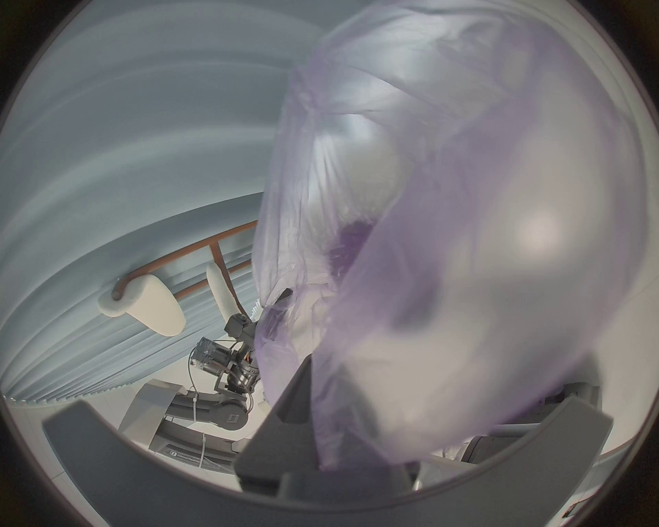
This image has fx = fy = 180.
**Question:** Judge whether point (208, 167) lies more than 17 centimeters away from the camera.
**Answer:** Yes

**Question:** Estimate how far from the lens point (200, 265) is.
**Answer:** Looks like 64.1 centimeters.

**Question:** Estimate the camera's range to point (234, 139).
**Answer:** The camera is 34.4 centimeters from point (234, 139).

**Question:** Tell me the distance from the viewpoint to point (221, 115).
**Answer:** It's 20.0 centimeters away.

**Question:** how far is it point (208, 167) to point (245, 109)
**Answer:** Just about 18.2 centimeters.

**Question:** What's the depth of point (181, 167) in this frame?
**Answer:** Depth: 28.9 centimeters.

